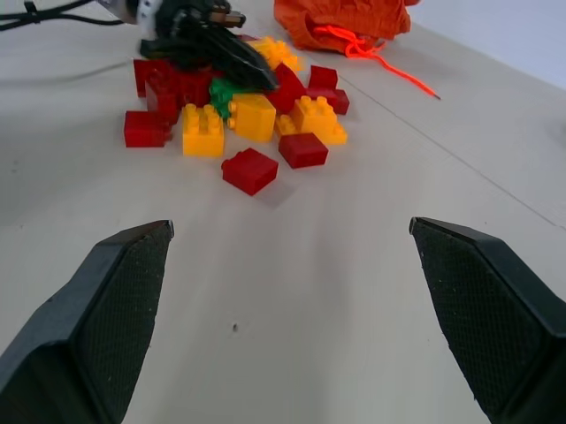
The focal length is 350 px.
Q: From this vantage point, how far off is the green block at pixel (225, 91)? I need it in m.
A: 0.297 m.
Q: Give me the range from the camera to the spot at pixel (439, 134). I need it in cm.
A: 36.5 cm.
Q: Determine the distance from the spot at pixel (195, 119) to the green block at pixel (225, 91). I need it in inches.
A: 1.7 in.
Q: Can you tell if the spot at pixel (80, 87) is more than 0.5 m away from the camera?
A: No.
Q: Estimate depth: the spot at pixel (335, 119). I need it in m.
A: 0.305 m.
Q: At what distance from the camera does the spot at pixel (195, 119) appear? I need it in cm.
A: 27.6 cm.
